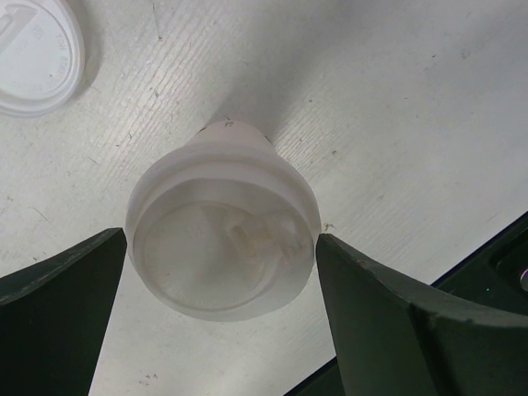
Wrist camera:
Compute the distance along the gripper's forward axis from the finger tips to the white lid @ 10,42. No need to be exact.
14 centimeters.

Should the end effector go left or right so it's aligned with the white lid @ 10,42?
Left.

